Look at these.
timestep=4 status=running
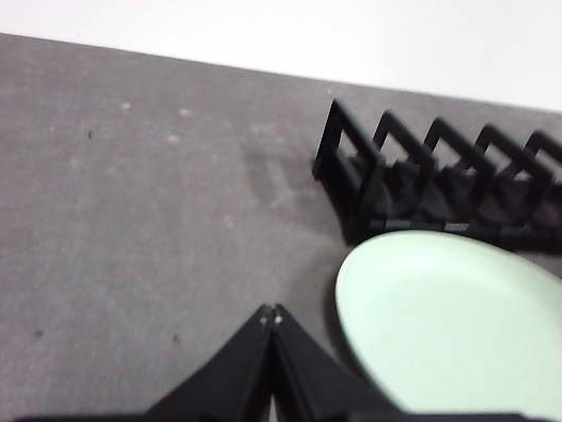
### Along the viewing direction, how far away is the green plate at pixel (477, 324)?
344 millimetres

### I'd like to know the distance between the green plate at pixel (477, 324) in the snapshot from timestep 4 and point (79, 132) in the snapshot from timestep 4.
376 millimetres

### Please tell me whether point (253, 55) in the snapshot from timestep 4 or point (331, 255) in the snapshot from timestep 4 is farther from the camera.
point (253, 55) in the snapshot from timestep 4

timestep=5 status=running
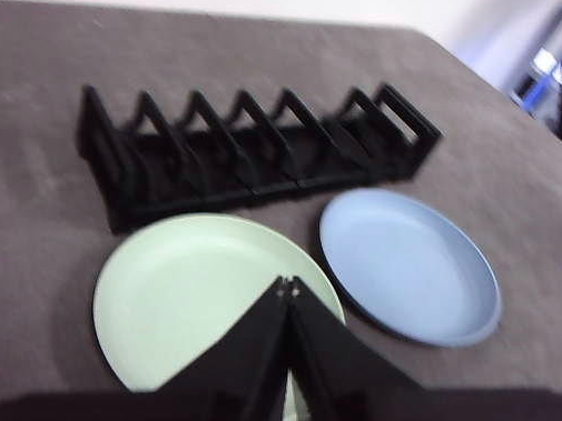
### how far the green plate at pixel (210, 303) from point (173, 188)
109 millimetres

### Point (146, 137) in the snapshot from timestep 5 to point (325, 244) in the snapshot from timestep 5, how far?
208 millimetres

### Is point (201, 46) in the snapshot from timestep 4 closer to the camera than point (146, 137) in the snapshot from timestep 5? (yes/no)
no

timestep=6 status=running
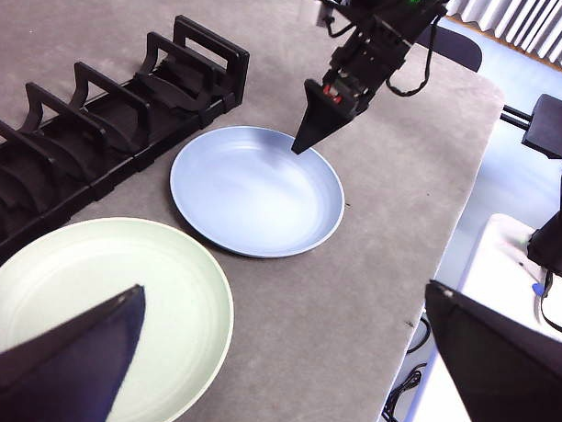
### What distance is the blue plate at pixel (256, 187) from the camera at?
500 millimetres

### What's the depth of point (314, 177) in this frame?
533 millimetres

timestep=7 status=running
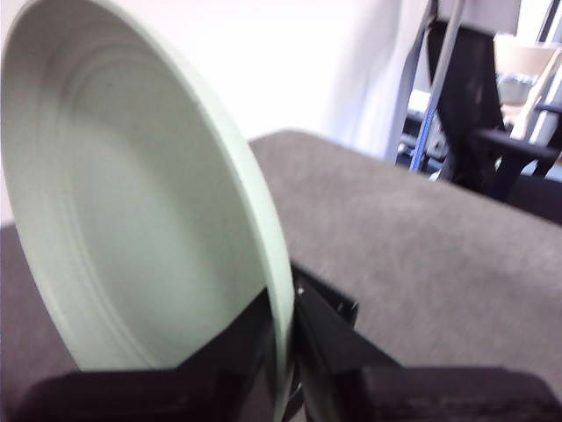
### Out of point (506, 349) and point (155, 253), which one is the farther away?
point (506, 349)

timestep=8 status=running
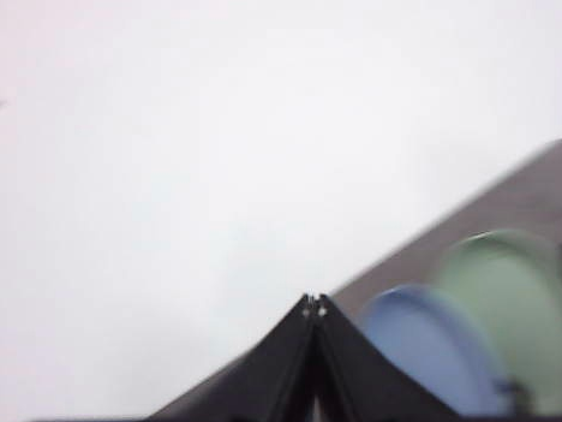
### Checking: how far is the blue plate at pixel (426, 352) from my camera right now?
535 millimetres

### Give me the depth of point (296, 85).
820 millimetres

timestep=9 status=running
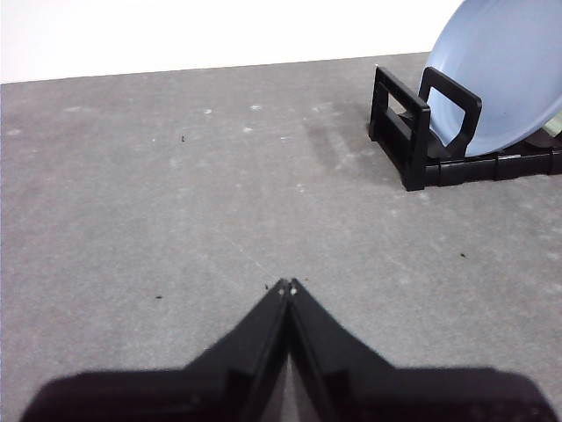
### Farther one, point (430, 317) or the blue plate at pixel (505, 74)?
the blue plate at pixel (505, 74)

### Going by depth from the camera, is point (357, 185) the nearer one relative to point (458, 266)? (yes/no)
no

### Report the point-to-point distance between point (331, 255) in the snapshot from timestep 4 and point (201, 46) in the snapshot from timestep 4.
446 millimetres

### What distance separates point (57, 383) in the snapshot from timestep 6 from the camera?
64 millimetres

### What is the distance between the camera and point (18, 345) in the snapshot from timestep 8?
704 millimetres

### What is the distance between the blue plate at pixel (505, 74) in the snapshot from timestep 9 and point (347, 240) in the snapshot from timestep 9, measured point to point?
229 millimetres

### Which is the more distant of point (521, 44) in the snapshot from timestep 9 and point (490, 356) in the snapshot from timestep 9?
point (521, 44) in the snapshot from timestep 9

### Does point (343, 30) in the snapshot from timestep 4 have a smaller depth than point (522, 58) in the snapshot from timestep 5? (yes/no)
yes

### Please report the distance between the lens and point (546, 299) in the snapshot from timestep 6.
479 millimetres

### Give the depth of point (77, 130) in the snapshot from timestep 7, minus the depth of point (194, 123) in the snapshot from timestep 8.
-581 millimetres

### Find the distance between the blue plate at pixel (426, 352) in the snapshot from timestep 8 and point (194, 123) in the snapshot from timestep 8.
431 millimetres

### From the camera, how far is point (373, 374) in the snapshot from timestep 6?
383 millimetres

